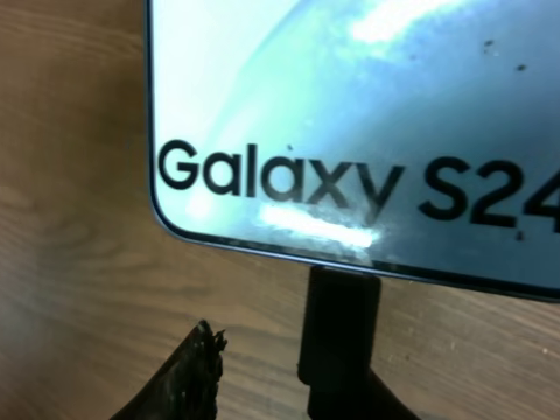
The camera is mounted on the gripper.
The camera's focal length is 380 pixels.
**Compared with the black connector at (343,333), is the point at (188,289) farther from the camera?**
yes

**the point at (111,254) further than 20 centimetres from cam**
yes

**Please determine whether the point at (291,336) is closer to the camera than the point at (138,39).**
yes

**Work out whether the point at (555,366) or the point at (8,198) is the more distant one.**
the point at (8,198)

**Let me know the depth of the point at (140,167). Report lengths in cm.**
28.7 centimetres

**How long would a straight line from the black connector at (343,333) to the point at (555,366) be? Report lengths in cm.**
17.7 centimetres

